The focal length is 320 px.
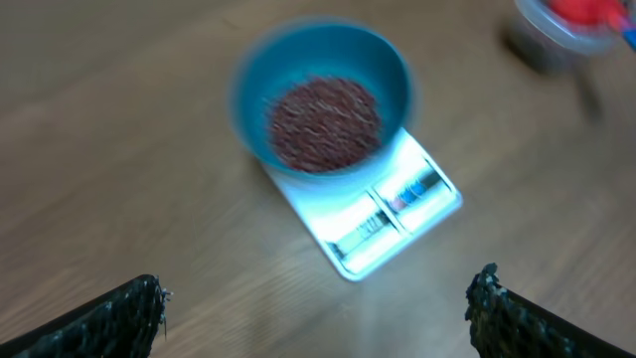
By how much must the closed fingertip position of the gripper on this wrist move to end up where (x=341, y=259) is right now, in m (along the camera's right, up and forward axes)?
(0.023, -0.046, 0.229)

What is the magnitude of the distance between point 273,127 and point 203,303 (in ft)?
0.648

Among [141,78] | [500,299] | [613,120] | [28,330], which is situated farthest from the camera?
[141,78]

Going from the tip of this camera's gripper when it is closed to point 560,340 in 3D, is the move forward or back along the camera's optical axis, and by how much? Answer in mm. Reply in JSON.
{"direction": "back", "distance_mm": 34}

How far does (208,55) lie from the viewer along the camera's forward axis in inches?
17.37

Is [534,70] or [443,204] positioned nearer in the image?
[443,204]

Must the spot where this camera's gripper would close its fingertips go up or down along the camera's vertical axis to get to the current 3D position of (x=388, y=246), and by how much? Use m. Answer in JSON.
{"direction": "down", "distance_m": 0.033}

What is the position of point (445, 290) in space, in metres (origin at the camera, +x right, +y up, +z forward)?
(0.128, -0.112, 0.324)

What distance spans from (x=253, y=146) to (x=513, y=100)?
0.318m

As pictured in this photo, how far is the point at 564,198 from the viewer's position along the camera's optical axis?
0.347 m

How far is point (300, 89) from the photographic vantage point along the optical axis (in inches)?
13.80

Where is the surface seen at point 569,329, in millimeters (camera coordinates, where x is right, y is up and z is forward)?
(50, -30, 64)

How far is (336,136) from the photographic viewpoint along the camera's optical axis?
0.329 m

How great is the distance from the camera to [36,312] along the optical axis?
342 millimetres

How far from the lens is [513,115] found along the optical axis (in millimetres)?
383

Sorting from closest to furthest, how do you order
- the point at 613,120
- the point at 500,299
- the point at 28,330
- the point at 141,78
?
1. the point at 500,299
2. the point at 28,330
3. the point at 613,120
4. the point at 141,78

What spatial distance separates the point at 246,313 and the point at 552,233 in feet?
1.079

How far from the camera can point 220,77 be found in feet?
1.404

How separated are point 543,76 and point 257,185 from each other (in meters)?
0.376

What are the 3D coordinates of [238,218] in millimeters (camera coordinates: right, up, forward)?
(-91, -43, 362)

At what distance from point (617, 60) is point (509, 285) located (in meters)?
0.323

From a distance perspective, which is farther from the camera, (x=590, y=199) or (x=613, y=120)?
(x=613, y=120)

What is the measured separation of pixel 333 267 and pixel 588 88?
377mm

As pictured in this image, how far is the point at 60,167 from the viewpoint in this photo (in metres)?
0.399

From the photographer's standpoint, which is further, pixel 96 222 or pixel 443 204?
pixel 96 222

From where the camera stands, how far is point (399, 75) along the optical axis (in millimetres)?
305

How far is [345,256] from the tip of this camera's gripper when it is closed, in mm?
236
